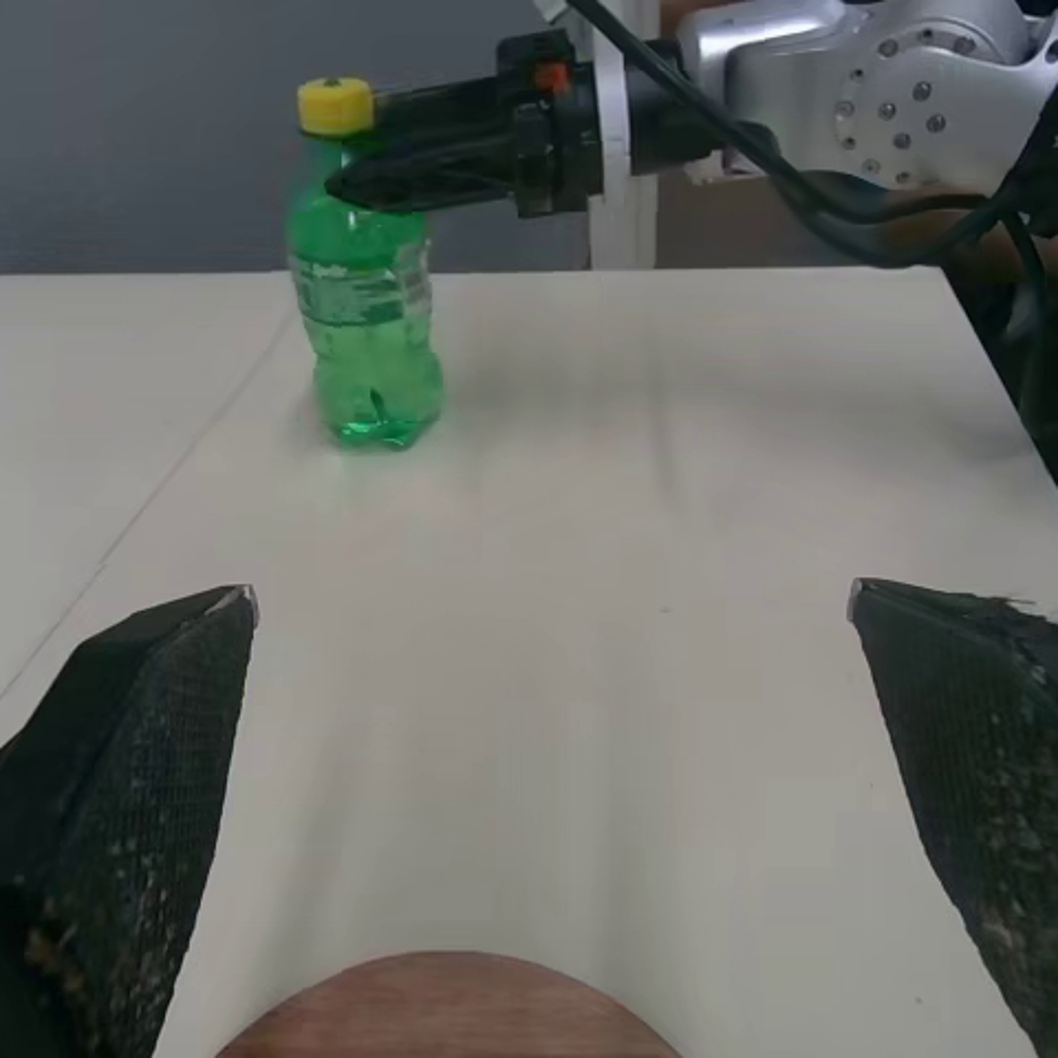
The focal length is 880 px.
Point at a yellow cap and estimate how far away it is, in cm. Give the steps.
Location: (333, 109)
Edge pixels: (298, 108), (373, 108)
Span in the image = 373 − 298 = 75 px
Actual span ≈ 2.8 cm
Depth = focal length × actual span / span in the image = 880 × 2.8 / 75 = 32.9 cm
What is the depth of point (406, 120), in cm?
32.7
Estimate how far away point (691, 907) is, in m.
0.23
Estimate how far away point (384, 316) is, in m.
0.37
